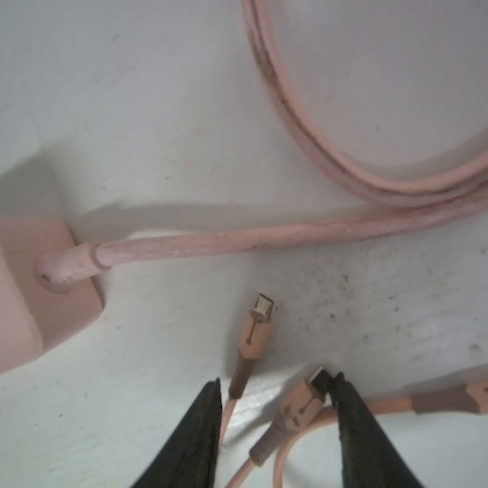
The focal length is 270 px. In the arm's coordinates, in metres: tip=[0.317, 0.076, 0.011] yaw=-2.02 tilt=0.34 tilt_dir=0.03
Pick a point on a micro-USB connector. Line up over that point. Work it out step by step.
Micro-USB connector: at (255, 330)
Going straight down, the gripper lands at: (279, 384)
Gap right in the image ≈ -0.008 m
Gap up in the image ≈ 0.021 m
Image right, in the arm's axes = (cos(yaw), sin(yaw)) = (cos(-2.02), sin(-2.02)) = (-0.434, -0.901)
Image up, in the arm's axes = (-sin(yaw), cos(yaw)) = (0.901, -0.434)
Move = gap right · image right + gap up · image up = -0.008 · (-0.434, -0.901) + 0.021 · (0.901, -0.434) = (0.022, -0.002) m
New position = tip + move = (0.317, 0.076) + (0.022, -0.002) = (0.339, 0.074) m
Length of the move = √(0.022² + (-0.002)²) = 0.022 m
Lined up before the move (within 0.02 m)? 0.022 ≥ 0.02, so no
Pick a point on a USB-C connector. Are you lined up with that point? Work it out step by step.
USB-C connector: at (300, 405)
Going straight down, the gripper lands at: (279, 384)
Gap right in the image ≈ 0.008 m
Gap up in the image ≈ -0.004 m
Image right, in the arm's axes = (cos(yaw), sin(yaw)) = (cos(-2.02), sin(-2.02)) = (-0.434, -0.901)
Image up, in the arm's axes = (-sin(yaw), cos(yaw)) = (0.901, -0.434)
Move = gap right · image right + gap up · image up = 0.008 · (-0.434, -0.901) + (-0.004) · (0.901, -0.434) = (-0.007, -0.005) m
New position = tip + move = (0.317, 0.076) + (-0.007, -0.005) = (0.310, 0.071) m
Length of the move = √((-0.007)² + (-0.005)²) = 0.009 m
Lined up (within 0.02 m)? 0.009 < 0.02, so yes
